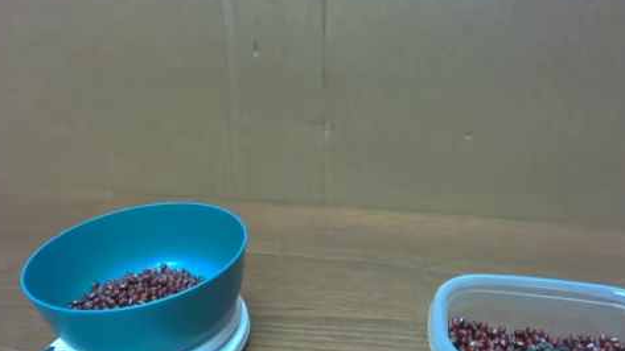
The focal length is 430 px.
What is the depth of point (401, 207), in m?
0.627
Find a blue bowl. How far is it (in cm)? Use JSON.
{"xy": [188, 235], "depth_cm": 40.7}
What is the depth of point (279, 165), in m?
0.651
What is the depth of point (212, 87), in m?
0.629
